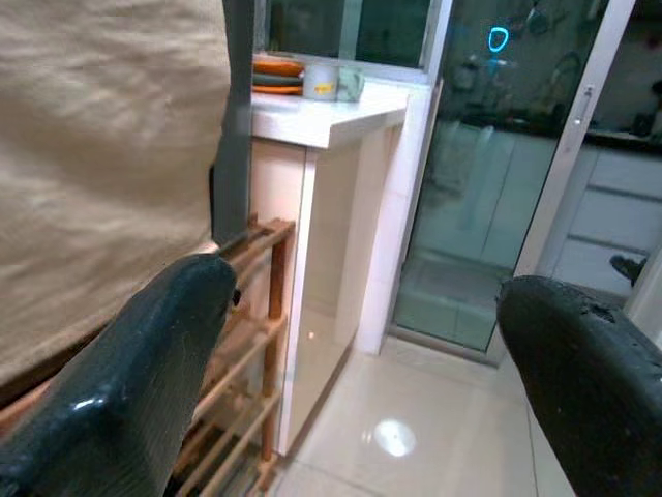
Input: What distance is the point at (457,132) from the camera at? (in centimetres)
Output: Its depth is about 114.2 centimetres.
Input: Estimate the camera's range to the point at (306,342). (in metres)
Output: The point at (306,342) sits about 0.832 metres away.
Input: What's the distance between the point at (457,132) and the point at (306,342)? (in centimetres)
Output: 71.1 centimetres
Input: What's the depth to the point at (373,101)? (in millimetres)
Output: Close to 1048 millimetres.
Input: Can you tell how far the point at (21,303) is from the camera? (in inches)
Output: About 11.3 inches from the camera.
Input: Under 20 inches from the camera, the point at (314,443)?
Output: nope
